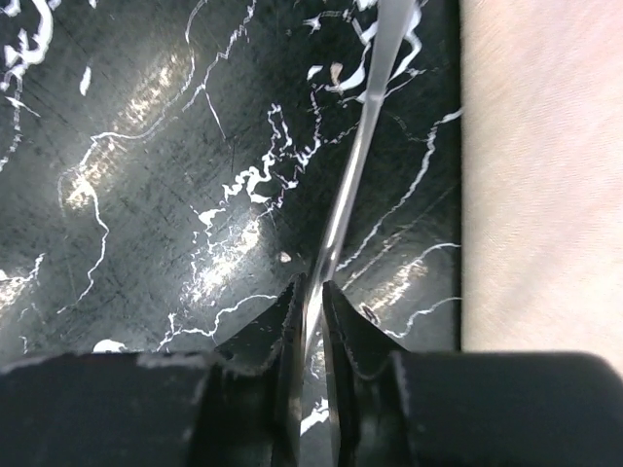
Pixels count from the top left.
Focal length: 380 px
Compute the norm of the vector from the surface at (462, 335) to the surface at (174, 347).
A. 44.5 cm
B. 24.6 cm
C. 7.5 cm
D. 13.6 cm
D
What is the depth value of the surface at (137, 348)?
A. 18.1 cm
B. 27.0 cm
A
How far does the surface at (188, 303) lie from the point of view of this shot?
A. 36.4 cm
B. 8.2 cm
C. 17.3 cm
C
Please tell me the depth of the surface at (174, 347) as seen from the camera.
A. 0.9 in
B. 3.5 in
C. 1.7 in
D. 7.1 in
D
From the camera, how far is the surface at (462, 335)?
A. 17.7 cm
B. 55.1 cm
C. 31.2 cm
A
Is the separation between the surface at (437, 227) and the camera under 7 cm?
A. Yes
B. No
B
